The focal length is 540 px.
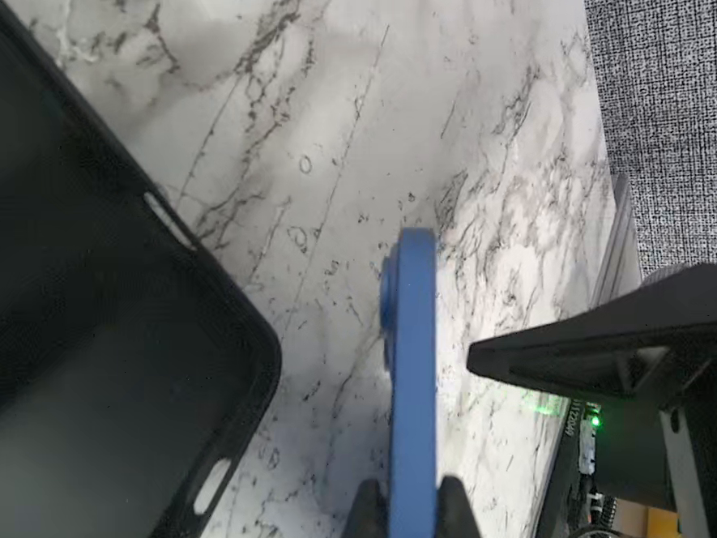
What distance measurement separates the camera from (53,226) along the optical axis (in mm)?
116

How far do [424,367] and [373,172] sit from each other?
122 mm

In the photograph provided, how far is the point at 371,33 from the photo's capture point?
0.20 m

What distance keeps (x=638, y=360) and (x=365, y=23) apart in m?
0.15

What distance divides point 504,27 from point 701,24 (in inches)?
12.11

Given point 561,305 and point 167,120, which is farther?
point 561,305

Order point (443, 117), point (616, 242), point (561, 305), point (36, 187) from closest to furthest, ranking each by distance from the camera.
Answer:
point (36, 187), point (443, 117), point (561, 305), point (616, 242)

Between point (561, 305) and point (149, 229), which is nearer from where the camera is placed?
point (149, 229)

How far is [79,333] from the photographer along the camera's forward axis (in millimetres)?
123

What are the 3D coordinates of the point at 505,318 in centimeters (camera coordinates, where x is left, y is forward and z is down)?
(-8.6, 31.4, 2.6)

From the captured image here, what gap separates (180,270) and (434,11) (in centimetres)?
16.9

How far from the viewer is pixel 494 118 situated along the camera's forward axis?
11.63 inches

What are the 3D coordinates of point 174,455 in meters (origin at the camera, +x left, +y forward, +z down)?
(0.044, 0.144, 0.042)

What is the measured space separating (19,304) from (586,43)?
0.48 metres

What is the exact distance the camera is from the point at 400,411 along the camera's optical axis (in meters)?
0.09

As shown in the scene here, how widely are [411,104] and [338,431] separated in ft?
0.41

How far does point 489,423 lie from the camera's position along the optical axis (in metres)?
0.30

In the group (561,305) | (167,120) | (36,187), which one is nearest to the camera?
(36,187)

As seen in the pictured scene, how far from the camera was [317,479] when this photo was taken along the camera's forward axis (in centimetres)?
18.7

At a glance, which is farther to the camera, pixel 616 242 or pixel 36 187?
pixel 616 242

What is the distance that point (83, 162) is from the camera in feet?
0.39

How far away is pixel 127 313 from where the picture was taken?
0.13 m

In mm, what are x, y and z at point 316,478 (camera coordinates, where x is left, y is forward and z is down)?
(13, 187, 62)
